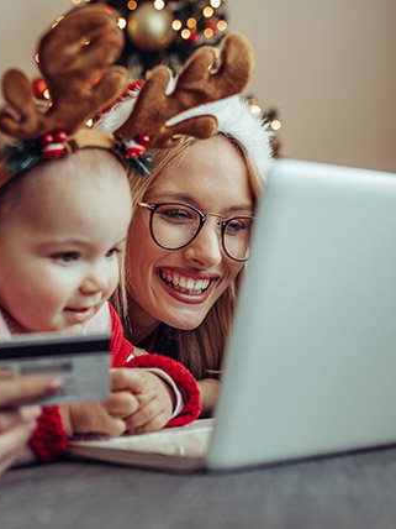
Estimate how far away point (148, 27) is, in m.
2.127
